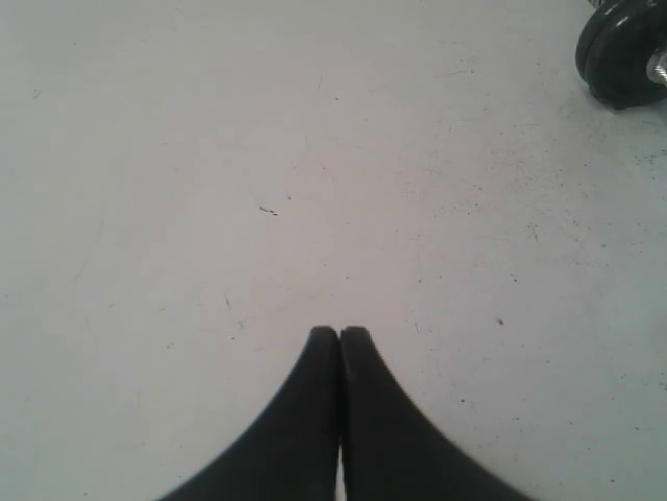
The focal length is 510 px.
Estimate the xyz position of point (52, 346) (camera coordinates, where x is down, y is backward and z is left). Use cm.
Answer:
(6.1, -26.7, 14.3)

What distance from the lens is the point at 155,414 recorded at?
0.24 meters

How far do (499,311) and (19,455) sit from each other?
235 mm

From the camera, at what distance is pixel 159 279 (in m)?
0.29

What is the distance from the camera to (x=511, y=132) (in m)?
0.35

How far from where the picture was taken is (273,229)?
0.30m

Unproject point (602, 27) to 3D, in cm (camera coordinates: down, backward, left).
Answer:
(-12.6, -32.8, -17.2)

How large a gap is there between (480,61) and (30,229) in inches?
13.63

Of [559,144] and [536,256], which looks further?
[559,144]

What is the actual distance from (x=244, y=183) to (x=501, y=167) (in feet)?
0.54

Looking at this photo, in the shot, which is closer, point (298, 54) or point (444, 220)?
point (444, 220)

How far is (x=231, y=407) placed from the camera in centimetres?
23.9

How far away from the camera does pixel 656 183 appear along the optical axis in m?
0.31

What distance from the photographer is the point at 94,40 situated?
47.2cm

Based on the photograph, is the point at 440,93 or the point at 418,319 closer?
the point at 418,319

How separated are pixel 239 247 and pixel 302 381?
0.21 meters

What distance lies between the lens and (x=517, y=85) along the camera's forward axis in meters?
0.39

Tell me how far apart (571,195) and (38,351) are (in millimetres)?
309

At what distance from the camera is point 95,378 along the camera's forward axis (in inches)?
9.98

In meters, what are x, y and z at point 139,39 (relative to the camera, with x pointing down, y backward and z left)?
(-0.170, -0.468, 0.174)

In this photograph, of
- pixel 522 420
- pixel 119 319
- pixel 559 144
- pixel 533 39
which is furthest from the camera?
pixel 533 39

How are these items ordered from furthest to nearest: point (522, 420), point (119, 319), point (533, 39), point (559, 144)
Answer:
point (533, 39), point (559, 144), point (119, 319), point (522, 420)
